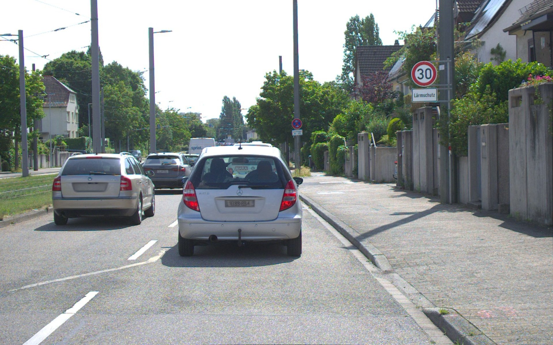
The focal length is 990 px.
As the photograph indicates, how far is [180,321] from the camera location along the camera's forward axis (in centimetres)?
862

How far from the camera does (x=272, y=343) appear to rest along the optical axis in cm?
774

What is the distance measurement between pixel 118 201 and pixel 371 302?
9.63 meters

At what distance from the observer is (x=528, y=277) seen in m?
11.0

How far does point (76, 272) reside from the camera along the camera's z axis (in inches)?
481

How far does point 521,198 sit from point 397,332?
10.8 meters

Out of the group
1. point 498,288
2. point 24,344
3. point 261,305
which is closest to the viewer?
point 24,344

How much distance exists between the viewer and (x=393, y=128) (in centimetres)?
5129

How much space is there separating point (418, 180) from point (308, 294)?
21576 millimetres

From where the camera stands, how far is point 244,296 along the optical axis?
1027 cm

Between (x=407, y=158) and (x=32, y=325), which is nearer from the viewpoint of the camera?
(x=32, y=325)

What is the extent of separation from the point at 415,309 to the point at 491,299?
95 cm

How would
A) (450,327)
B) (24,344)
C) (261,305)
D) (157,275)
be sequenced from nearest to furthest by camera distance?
1. (24,344)
2. (450,327)
3. (261,305)
4. (157,275)

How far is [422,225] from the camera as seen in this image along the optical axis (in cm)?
1760

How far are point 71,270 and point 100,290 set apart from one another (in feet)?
6.04

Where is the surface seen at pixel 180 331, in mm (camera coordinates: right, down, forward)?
(-786, 1345, 8196)

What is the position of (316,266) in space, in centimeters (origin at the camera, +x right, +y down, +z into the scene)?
(55, 127, 1281)

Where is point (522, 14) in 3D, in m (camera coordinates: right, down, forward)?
(9.98, -6.19, 39.81)

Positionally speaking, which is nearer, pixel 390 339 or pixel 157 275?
pixel 390 339

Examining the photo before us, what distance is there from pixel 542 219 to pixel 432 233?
2236 millimetres

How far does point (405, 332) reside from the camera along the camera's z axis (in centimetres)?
842

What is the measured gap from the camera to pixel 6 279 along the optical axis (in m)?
11.4

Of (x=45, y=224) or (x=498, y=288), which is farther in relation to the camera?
(x=45, y=224)
